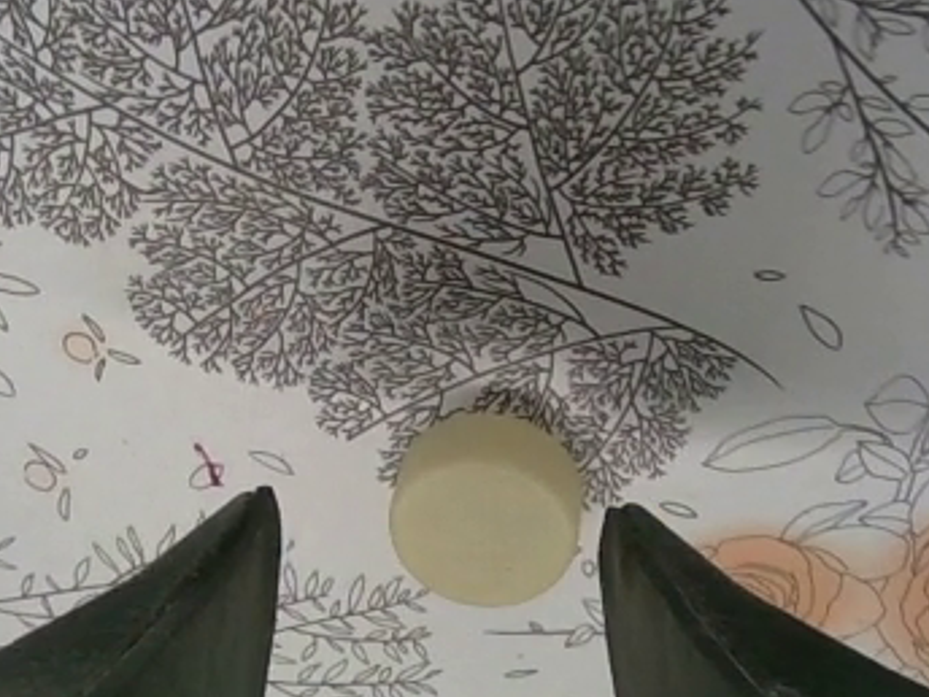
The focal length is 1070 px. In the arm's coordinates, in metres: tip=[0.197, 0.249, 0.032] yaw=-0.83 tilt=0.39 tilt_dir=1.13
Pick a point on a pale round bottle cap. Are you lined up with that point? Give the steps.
Pale round bottle cap: at (487, 509)
Going straight down, the gripper lands at: (450, 478)
Gap right in the image ≈ 0.005 m
Gap up in the image ≈ -0.005 m
Image right, in the arm's axes = (cos(yaw), sin(yaw)) = (cos(-0.83), sin(-0.83)) = (0.675, -0.738)
Image up, in the arm's axes = (-sin(yaw), cos(yaw)) = (0.738, 0.675)
Move = gap right × image right + gap up × image up = 0.005 × (0.675, -0.738) + (-0.005) × (0.738, 0.675) = (0.000, -0.007) m
Goal = tip + move = (0.197, 0.249) + (0.000, -0.007) = (0.197, 0.242) m
Length of the move = √(0.000² + (-0.007)²) = 0.007 m
Lined up (within 0.02 m)? 0.007 < 0.02, so yes
